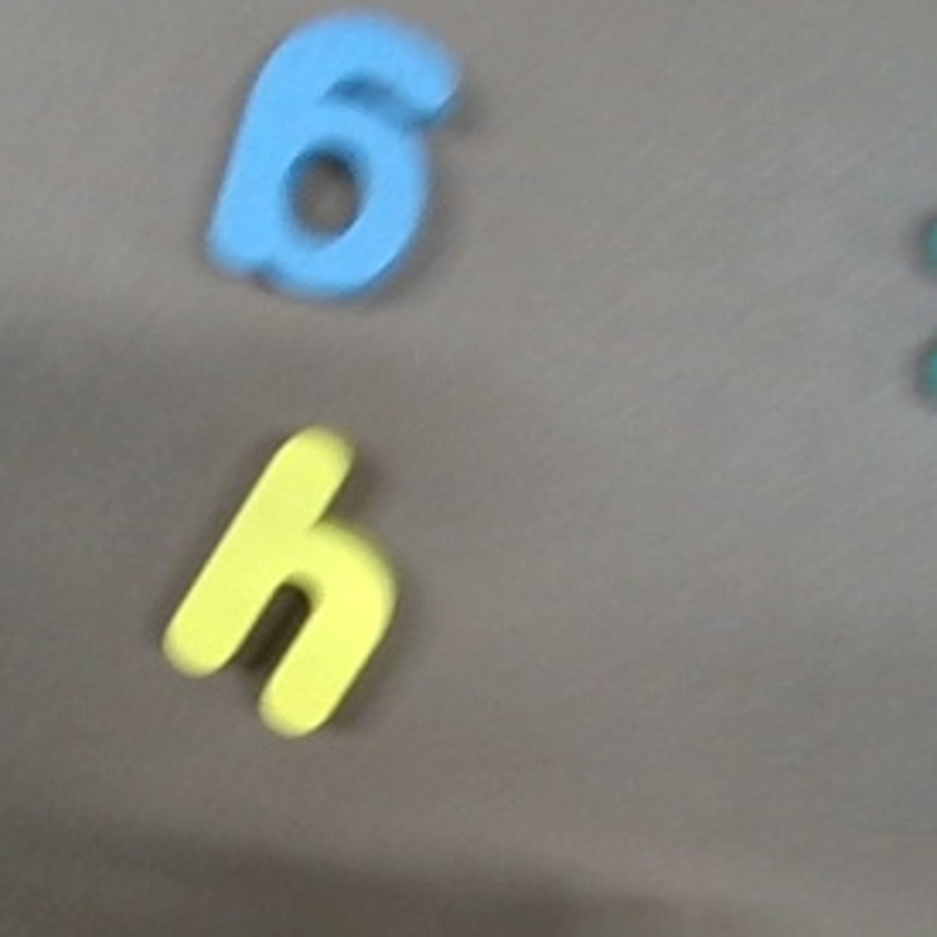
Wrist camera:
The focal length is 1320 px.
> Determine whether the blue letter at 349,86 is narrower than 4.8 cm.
Yes
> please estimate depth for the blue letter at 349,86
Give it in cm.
16.2 cm
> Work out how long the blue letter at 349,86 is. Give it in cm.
3.5 cm
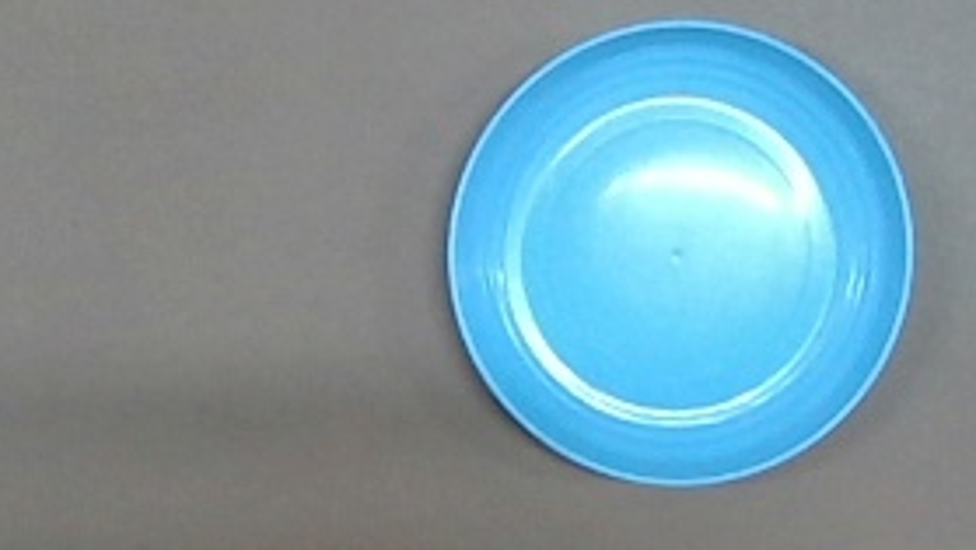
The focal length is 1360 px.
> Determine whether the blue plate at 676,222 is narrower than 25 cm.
Yes
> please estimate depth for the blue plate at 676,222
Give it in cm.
59.3 cm
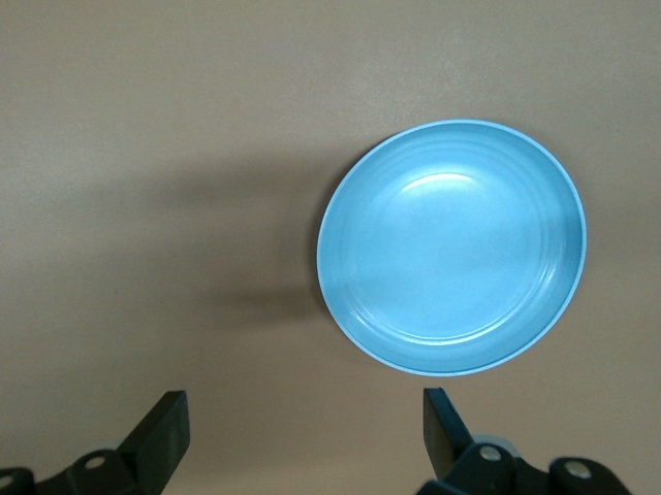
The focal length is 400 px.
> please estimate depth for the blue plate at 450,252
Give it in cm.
31.1 cm
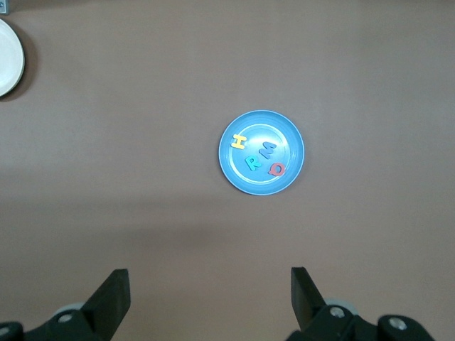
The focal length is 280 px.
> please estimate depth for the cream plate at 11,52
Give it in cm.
64.9 cm
